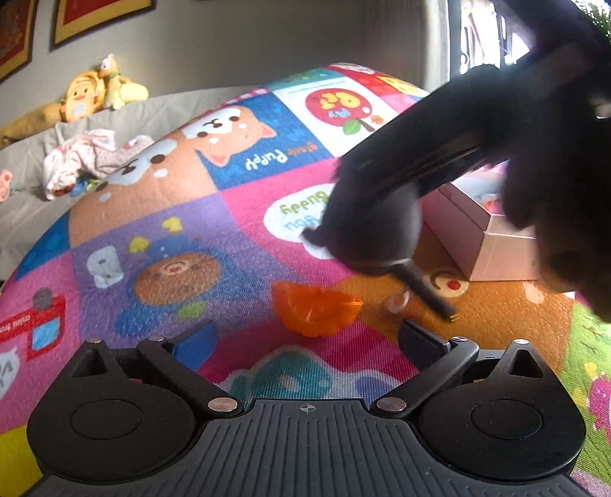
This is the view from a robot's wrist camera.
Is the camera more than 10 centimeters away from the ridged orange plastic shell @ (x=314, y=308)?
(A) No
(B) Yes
B
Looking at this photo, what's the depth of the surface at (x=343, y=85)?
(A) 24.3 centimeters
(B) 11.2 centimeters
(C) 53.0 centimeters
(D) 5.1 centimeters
C
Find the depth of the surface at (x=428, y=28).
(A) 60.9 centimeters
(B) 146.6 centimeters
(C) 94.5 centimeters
A
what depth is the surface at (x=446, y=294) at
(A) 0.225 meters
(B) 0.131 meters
A
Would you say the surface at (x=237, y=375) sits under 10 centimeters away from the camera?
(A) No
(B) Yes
A
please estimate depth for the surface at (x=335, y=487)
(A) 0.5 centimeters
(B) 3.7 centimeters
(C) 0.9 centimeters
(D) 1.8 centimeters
B
